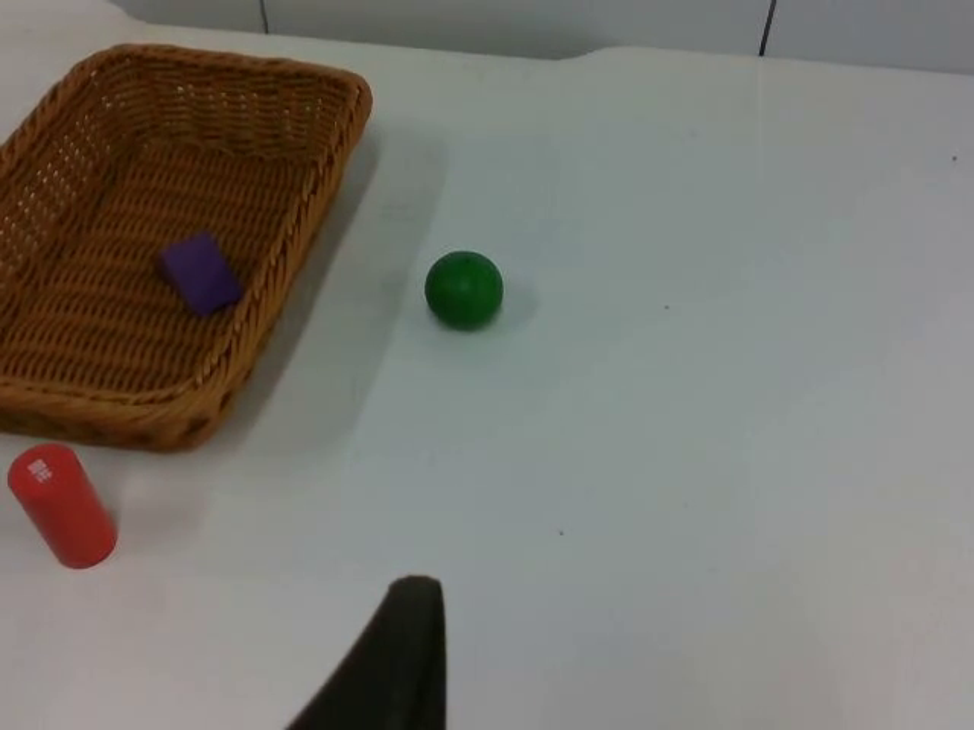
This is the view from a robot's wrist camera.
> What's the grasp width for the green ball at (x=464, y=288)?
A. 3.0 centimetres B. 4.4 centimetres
B
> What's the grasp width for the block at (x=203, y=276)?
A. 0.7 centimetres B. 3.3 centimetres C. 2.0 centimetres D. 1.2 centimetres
B
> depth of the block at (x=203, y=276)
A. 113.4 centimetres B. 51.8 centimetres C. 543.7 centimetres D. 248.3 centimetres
B
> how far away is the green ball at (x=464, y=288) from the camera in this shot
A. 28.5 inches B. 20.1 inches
B
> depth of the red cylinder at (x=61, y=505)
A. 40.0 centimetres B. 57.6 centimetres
A
